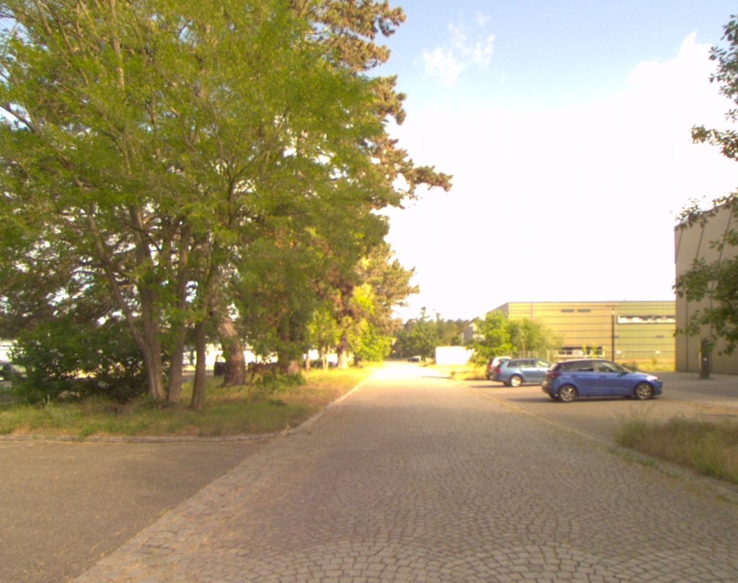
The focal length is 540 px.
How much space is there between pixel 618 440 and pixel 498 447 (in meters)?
2.19

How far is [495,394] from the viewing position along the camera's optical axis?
23838mm

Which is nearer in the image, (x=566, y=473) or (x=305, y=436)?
(x=566, y=473)

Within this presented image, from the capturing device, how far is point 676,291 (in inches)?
321

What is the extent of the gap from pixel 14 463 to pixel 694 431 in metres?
11.4

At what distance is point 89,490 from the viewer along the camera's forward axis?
6838 mm

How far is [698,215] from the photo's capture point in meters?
7.91

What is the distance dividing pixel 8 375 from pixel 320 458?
9.37 m

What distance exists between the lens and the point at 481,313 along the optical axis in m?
40.0

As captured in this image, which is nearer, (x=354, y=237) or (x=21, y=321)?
(x=354, y=237)

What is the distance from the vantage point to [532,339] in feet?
245

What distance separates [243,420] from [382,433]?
3.24 meters

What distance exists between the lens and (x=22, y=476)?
7722 mm

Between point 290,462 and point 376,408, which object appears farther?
point 376,408

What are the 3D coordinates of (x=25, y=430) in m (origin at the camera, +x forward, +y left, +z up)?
(10.91, 6.88, -2.85)

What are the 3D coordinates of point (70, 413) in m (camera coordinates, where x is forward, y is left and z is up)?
(11.80, 6.46, -2.69)

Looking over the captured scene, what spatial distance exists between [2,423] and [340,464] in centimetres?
780

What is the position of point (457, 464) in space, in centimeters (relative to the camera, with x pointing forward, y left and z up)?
(798, -136, -265)

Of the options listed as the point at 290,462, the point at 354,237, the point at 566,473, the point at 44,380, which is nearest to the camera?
the point at 566,473

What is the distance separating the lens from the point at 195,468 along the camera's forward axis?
8.22 m

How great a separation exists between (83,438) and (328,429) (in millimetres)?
5131

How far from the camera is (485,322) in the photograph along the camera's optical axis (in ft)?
128

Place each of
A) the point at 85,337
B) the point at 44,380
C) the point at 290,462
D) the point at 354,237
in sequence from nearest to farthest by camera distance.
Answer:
the point at 290,462 → the point at 354,237 → the point at 44,380 → the point at 85,337
